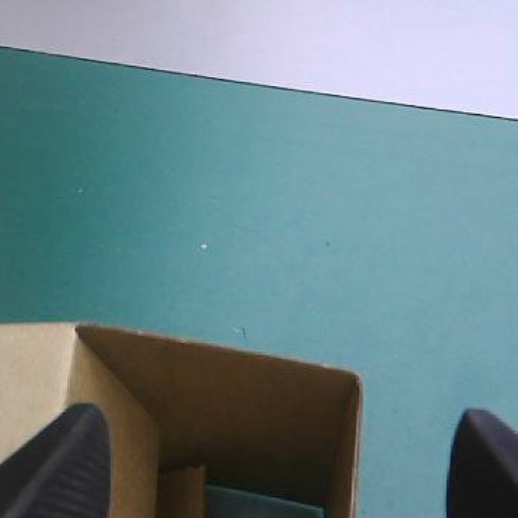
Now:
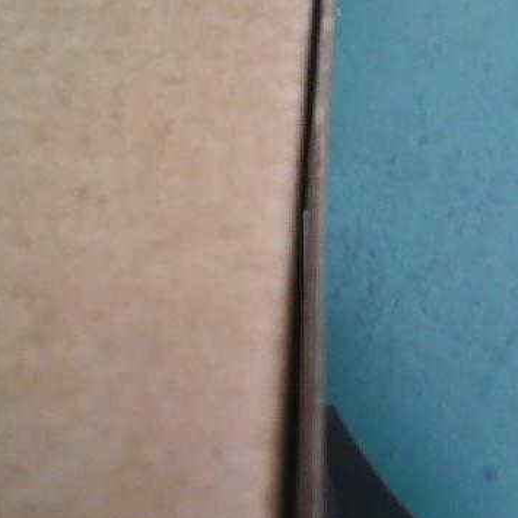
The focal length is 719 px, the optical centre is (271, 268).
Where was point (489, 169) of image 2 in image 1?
hidden
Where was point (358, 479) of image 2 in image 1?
on the gripper
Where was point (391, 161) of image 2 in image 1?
hidden
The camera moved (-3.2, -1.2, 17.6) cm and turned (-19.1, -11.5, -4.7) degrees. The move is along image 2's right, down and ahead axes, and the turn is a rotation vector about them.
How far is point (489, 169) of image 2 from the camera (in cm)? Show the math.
Match in image 1: hidden, so can't triangulate
Depth ≈ 26.1 cm
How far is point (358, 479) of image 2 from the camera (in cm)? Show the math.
Match in image 1: it moves with the camera, so can't triangulate
Depth ≈ 9.3 cm
